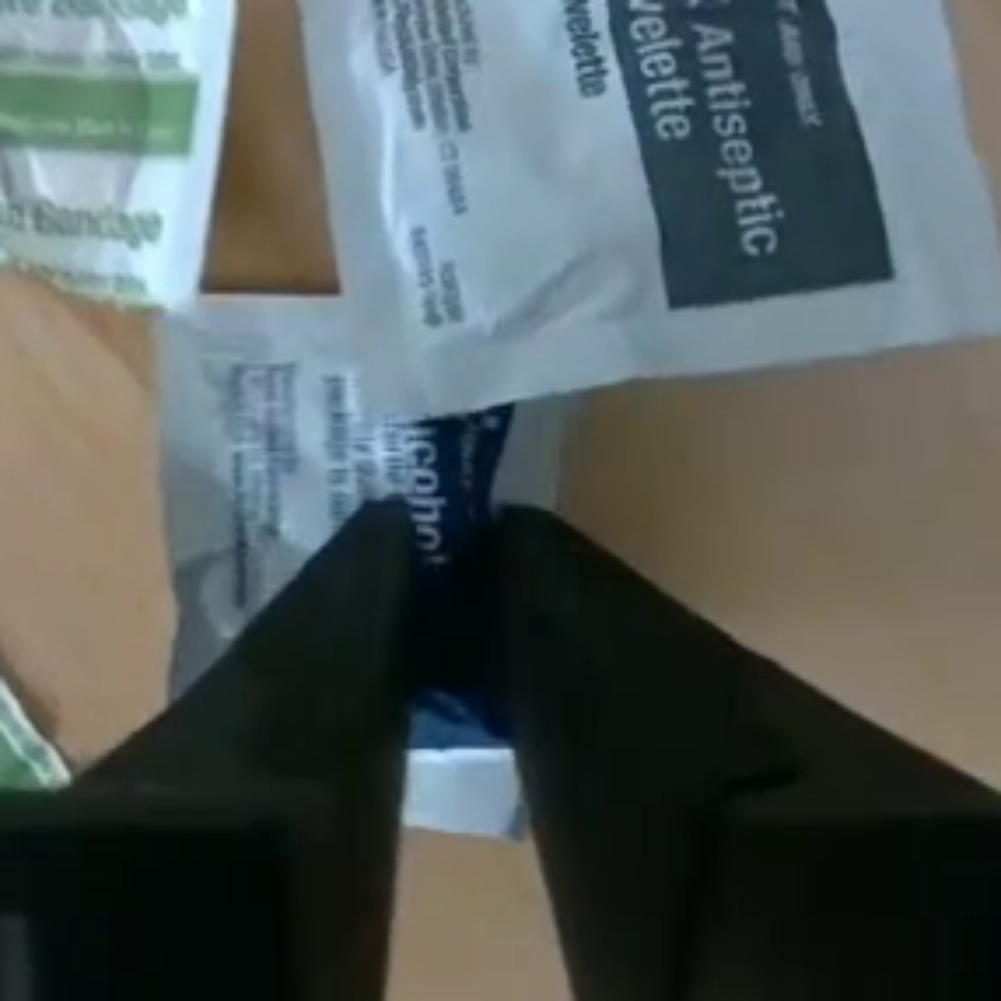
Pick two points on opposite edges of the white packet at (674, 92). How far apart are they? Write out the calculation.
Physical size ≈ 4.5 cm
Edges: (323, 146), (949, 50)
Size in the image = √((949 - 323)² + (146 - 50)²) = 633 px
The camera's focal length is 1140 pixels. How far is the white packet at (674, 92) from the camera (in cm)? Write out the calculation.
Depth = focal length · physical size / size in the image = 1140 · 4.5 / 633 = 8.1 cm
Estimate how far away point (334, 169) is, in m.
0.086
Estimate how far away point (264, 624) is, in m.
0.080
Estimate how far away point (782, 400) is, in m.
0.082
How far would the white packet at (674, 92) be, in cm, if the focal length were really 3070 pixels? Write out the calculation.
Depth = focal length · physical size / size in the image = 3070 · 4.5 / 633 = 21.8 cm
